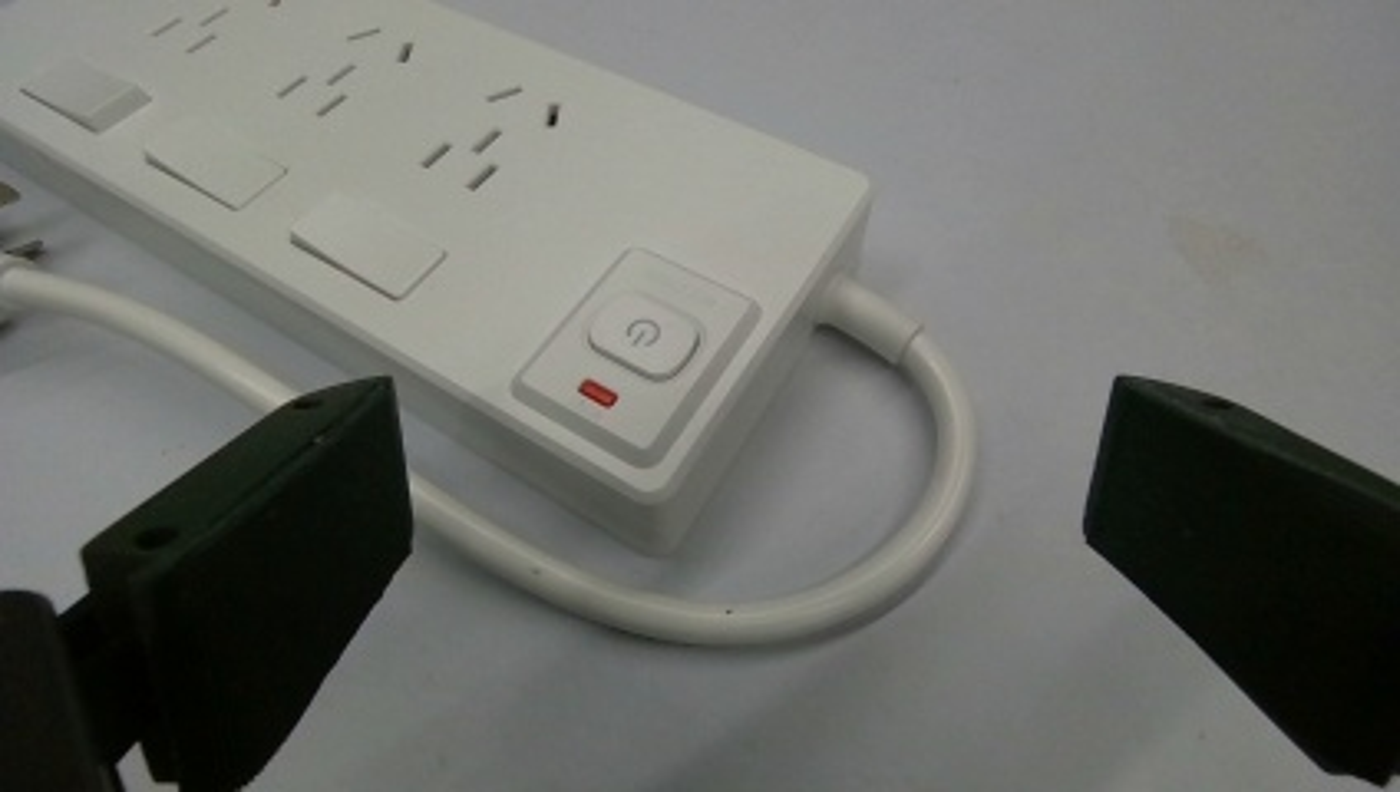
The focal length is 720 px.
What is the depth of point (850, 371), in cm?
15.0
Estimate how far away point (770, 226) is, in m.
0.139
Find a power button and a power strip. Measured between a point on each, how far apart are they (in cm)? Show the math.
Power button: at (645, 334), depth ≈ 12.3 cm
Power strip: at (536, 242), depth ≈ 13.7 cm
Gap in the image plane ≈ 2.9 cm
Depth gap = 13.7 − 12.3 = 1.4 cm
Distance = √(gap in the image plane² + depth gap²) = √(2.9² + 1.4²) = 3.2 cm
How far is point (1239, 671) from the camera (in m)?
0.074
